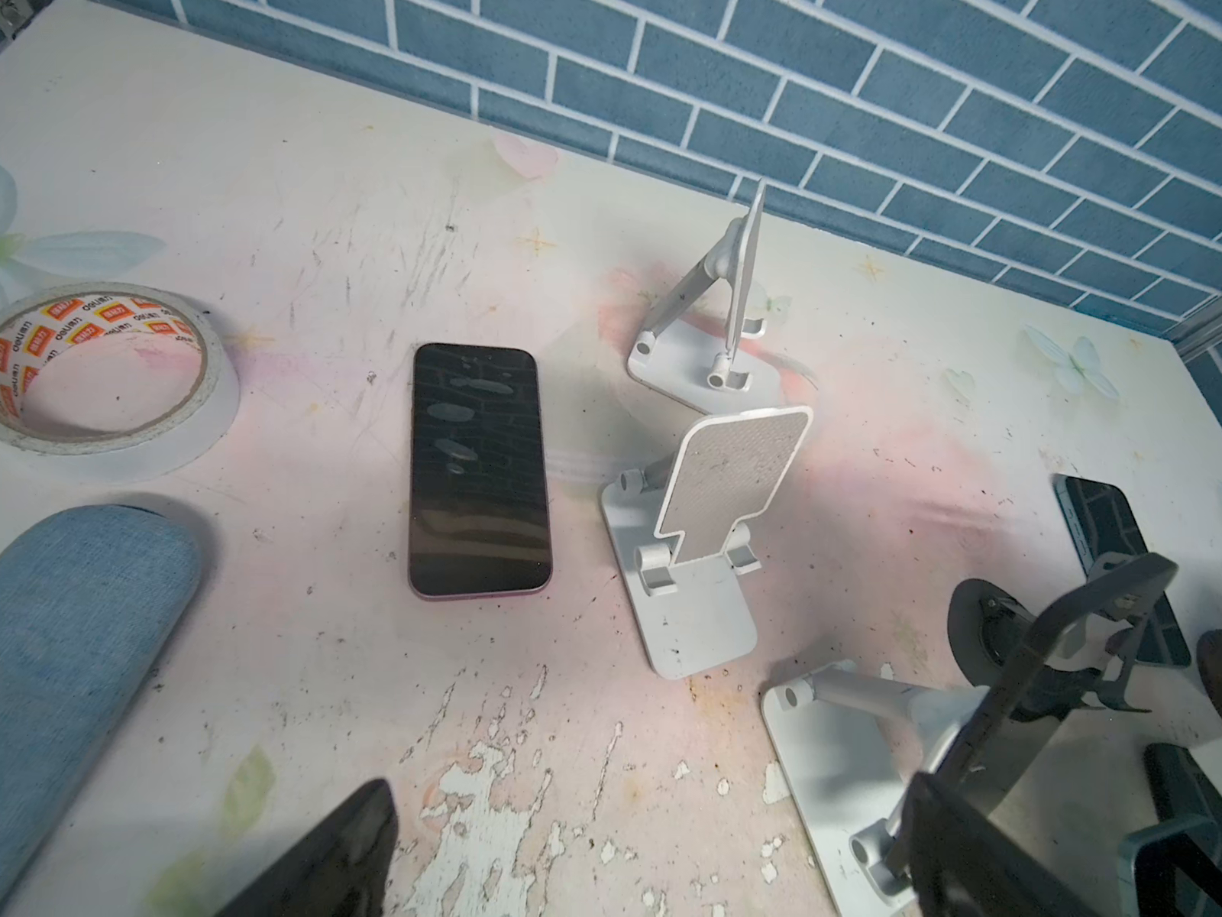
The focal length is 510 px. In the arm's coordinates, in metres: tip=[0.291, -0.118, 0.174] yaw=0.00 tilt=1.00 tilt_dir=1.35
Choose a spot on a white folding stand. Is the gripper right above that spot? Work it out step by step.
White folding stand: at (694, 571)
Going straight down, the gripper lands at: (523, 803)
Error right in the picture: about 0.085 m
Error up in the picture: about 0.109 m
Picture right, in the arm's axes = (cos(yaw), sin(yaw)) = (cos(0.00), sin(0.00)) = (1.000, 0.000)
Picture up, in the arm's axes = (-sin(yaw), cos(yaw)) = (0.000, 1.000)
Move = error right * picture right + error up * picture up = 0.085 * (1.000, 0.000) + 0.109 * (0.000, 1.000) = (0.085, 0.109) m
Goal = tip + move = (0.291, -0.118) + (0.085, 0.109) = (0.376, -0.009) m
Distance to move = sqrt(0.085^2 + 0.109^2) = 0.138 m
Lined up (within 0.02 m)? 0.138 >= 0.02, so no
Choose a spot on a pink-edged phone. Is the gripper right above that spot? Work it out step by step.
Pink-edged phone: at (479, 468)
Going straight down, the gripper lands at: (523, 803)
Error right in the picture: about -0.042 m
Error up in the picture: about 0.153 m
Picture right, in the arm's axes = (cos(yaw), sin(yaw)) = (cos(0.00), sin(0.00)) = (1.000, 0.000)
Picture up, in the arm's axes = (-sin(yaw), cos(yaw)) = (0.000, 1.000)
Move = error right * picture right + error up * picture up = -0.042 * (1.000, 0.000) + 0.153 * (0.000, 1.000) = (-0.042, 0.153) m
Goal = tip + move = (0.291, -0.118) + (-0.042, 0.153) = (0.249, 0.035) m
Distance to move = sqrt((-0.042)^2 + 0.153^2) = 0.159 m
Lined up (within 0.02 m)? 0.159 >= 0.02, so no
